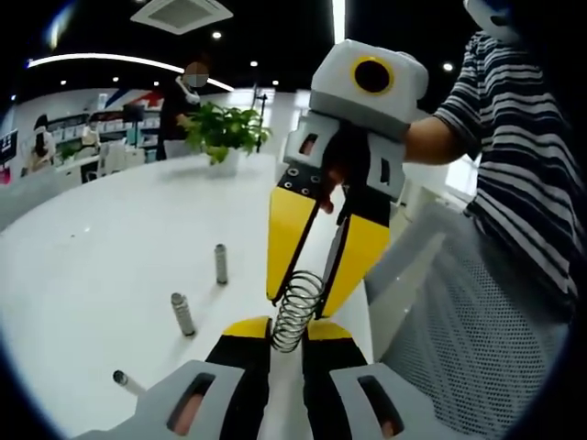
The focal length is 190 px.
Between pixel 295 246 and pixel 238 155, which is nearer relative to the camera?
pixel 295 246

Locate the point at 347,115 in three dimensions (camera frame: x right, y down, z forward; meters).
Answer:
(0.040, -0.080, 0.119)

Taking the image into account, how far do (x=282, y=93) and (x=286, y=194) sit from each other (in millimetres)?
5116

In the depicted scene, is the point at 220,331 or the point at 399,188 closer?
the point at 399,188

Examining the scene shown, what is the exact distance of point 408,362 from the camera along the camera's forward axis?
150 mm

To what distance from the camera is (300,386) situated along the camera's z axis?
0.428ft

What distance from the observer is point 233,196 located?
0.555 m

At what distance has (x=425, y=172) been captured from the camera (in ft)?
10.773

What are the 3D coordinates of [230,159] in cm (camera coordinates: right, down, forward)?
(-25.4, -27.9, 74.9)

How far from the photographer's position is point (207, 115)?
662 millimetres

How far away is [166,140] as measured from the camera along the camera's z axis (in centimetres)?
110.8

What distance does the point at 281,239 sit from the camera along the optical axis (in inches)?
3.02

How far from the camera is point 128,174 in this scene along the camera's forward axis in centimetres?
69.1

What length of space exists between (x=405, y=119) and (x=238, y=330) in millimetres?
166

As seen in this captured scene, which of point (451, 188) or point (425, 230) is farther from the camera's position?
point (451, 188)

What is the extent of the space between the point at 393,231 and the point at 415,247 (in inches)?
103.82

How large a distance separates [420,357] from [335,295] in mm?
192
